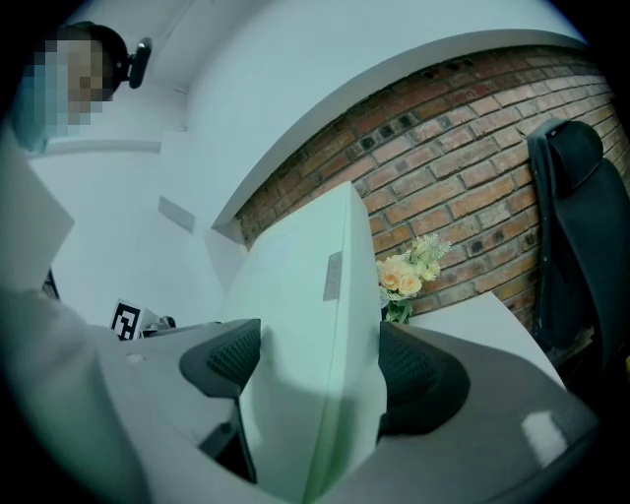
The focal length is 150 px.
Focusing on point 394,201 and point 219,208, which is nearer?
point 394,201

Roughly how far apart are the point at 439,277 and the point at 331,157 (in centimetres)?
50.0

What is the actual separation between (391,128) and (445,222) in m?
0.31

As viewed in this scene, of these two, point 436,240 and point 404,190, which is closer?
point 436,240

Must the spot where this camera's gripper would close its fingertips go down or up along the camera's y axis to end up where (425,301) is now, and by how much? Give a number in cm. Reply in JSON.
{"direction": "down", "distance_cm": 10.6}

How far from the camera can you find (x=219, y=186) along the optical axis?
21.07 inches

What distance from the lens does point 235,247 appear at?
717 mm

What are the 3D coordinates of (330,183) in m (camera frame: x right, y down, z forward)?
(0.040, -0.219, 0.468)

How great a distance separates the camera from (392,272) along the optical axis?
24.7 centimetres

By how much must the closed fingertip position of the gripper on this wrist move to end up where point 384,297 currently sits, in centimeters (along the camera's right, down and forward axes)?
(12.2, 3.0, 13.3)

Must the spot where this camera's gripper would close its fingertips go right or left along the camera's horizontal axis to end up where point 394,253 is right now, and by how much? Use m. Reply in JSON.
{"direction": "right", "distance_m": 0.231}

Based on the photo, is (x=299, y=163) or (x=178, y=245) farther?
(x=178, y=245)

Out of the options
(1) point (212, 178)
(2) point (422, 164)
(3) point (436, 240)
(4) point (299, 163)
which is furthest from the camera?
(1) point (212, 178)

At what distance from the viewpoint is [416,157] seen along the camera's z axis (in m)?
0.33

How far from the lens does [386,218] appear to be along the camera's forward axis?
407 mm

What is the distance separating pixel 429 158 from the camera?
0.31m

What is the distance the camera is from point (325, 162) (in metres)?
0.46

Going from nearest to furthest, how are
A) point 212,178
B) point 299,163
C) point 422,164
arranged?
point 422,164 → point 299,163 → point 212,178

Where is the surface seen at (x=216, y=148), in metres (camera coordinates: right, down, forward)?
(-0.452, -0.451, 0.509)

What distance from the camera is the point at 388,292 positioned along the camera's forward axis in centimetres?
24.2

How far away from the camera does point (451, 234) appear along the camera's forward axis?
0.32 m

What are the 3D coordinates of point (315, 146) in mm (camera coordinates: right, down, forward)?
(-9, -364, 462)

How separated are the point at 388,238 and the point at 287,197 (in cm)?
39.6

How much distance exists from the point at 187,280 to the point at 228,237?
11.76 inches

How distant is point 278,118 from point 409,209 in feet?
1.50

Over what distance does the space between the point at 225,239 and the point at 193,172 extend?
461mm

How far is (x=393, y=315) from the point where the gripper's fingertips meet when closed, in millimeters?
259
